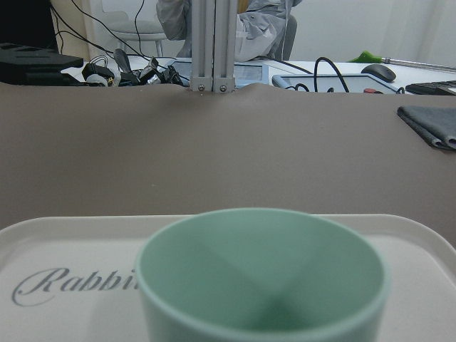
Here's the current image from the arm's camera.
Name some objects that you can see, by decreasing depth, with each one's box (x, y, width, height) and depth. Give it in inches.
green brush: [349, 51, 107, 22], 50.1 in
black computer mouse: [361, 63, 35, 20], 41.1 in
black keyboard: [405, 81, 51, 14], 29.9 in
dark gray cloth: [398, 105, 58, 47], 16.2 in
white tray: [0, 214, 456, 128], 7.9 in
light green cup: [136, 208, 254, 134], 7.0 in

